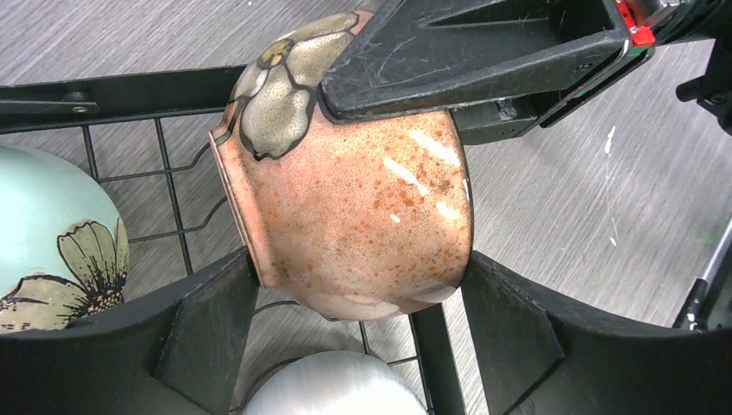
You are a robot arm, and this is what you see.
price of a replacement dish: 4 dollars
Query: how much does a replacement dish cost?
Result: 4 dollars
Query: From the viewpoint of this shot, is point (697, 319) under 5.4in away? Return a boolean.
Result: False
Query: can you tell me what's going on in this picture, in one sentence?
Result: a black gripper is holding a speckled peach-colored bowl with a flower design over a black wire rack, with a mint piece and a pale rounded piece nearby.
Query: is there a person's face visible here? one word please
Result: no
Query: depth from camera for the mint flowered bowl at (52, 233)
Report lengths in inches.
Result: 6.2in
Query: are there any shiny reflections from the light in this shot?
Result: yes, bright glare on the glaze
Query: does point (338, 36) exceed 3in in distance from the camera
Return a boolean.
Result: True
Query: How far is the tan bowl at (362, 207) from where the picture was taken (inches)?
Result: 4.2in
